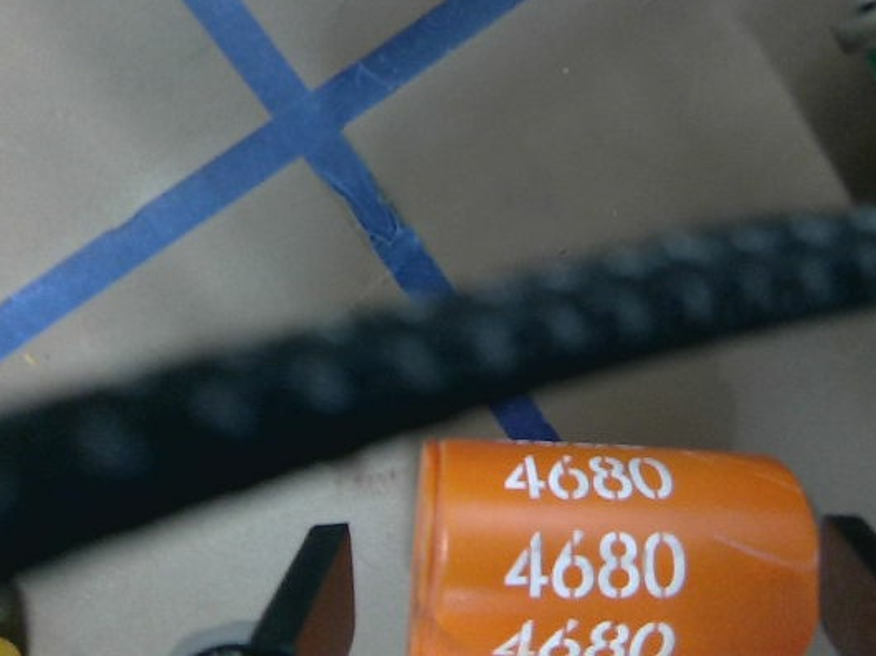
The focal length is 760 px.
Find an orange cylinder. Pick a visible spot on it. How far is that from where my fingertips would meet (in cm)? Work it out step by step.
Where the fingertips would meet: at (579, 536), depth ~ 16.0 cm
Orange cylinder: at (561, 549), depth ~ 12.9 cm
Forward = object depth - fingertip depth = 12.9 - 16.0 = -3.1 cm
Right of the fingertips ~ -0.5 cm
Down from the fingertips ~ -0.9 cm
Distance = sqrt(forward**2 + right**2 + down**2) = sqrt((-3.1)**2 + (-0.5)**2 + (-0.9)**2) = 3.3 cm
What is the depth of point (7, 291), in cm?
16.7
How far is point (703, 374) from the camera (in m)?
0.19
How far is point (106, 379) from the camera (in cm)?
17.2
